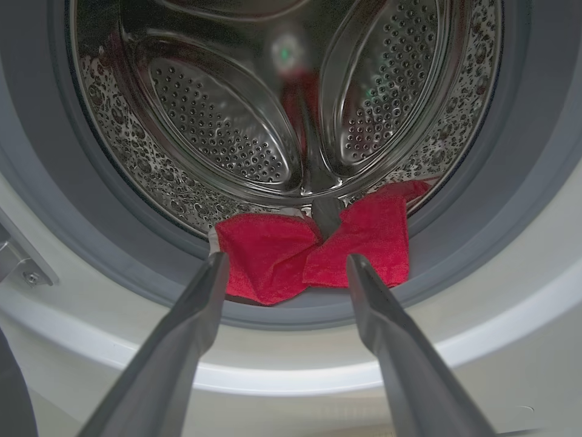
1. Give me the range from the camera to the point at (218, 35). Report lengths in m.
Roughly 0.43 m from the viewpoint.
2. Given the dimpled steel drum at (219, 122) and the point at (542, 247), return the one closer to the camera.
That would be the point at (542, 247).
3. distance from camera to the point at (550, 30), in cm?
That's 14 cm.
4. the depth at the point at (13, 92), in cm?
Its depth is about 15 cm.
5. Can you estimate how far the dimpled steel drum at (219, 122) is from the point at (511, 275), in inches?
~19 in
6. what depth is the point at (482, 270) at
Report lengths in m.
The depth is 0.20 m.
